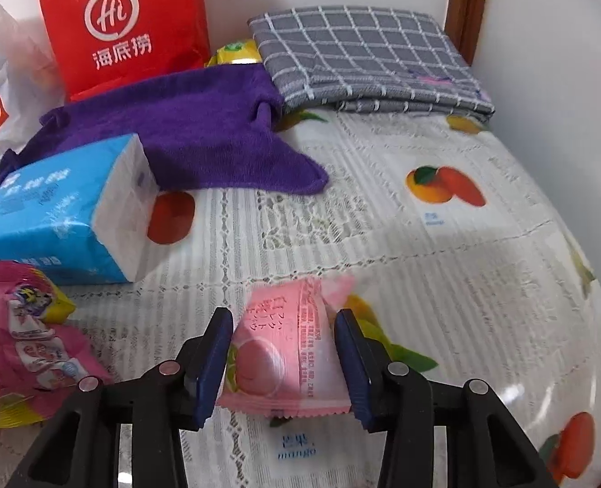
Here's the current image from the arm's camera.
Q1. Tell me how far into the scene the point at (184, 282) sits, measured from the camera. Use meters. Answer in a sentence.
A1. I'd estimate 0.152 m.

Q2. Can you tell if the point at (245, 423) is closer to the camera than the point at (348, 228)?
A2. yes

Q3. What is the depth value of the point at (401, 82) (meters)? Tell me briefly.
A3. Roughly 0.284 m.

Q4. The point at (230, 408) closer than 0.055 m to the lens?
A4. no

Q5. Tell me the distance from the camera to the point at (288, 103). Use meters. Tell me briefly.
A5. 0.259 m, roughly.

